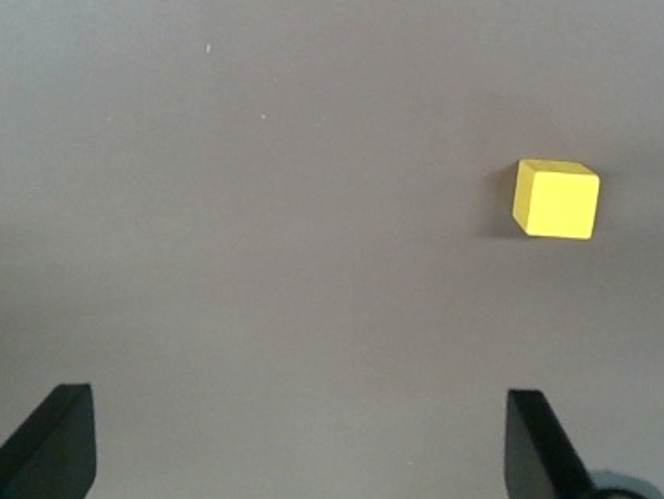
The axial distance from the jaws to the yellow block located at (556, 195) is 35.1 cm.
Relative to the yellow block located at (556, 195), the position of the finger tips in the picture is lower.
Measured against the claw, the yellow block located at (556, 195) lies right.
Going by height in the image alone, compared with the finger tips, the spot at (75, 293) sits higher.
